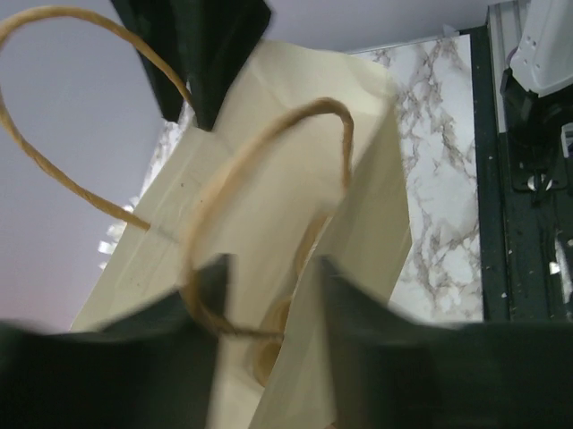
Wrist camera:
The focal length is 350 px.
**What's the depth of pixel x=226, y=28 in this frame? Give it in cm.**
19.4

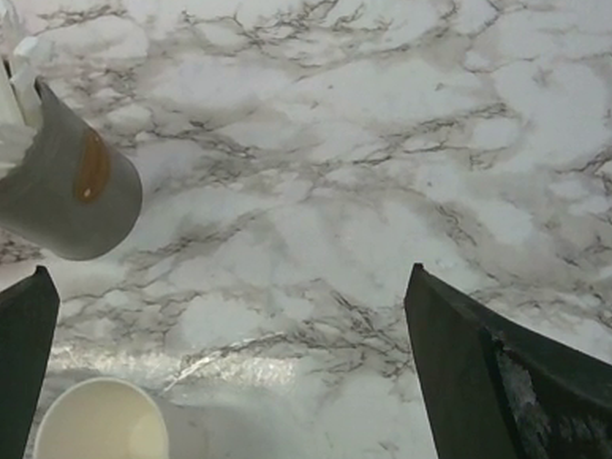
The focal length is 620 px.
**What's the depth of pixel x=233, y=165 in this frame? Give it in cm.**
52.7

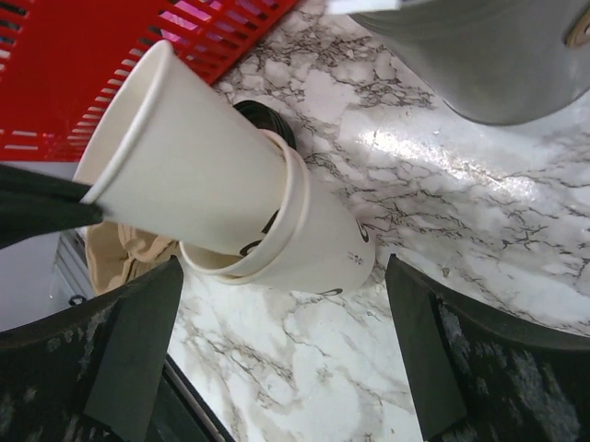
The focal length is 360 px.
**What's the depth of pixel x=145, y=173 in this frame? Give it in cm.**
13.9

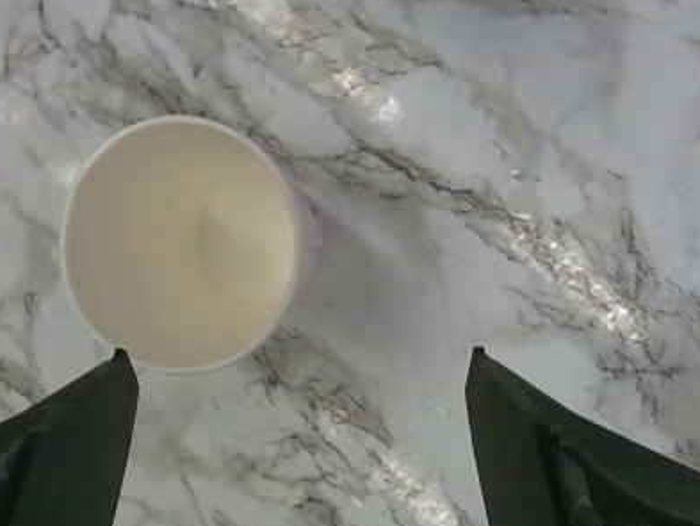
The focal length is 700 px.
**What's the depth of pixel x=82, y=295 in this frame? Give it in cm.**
24.7

